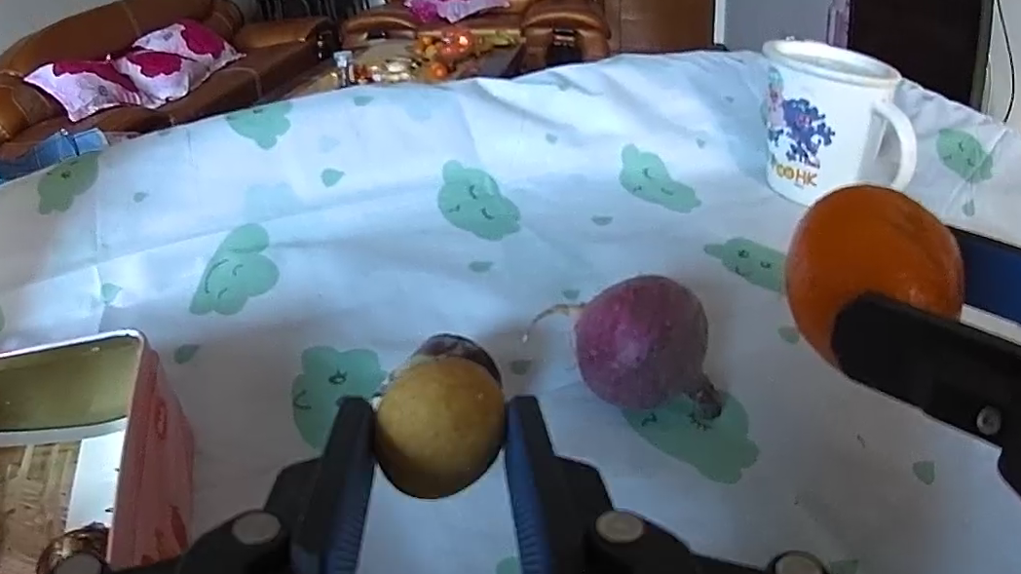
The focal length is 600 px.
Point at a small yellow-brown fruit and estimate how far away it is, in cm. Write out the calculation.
Position in the image: (439, 426)
Edge pixels: (440, 358), (440, 497)
Span in the image = 497 − 358 = 139 px
Physical span ≈ 2.7 cm
Depth = focal length × physical span ÷ span in the image = 600 × 2.7 ÷ 139 = 11.7 cm
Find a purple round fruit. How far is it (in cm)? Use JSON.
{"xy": [640, 341], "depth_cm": 18.9}
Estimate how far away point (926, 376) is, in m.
0.080
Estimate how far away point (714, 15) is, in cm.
374.8
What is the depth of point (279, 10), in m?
3.698
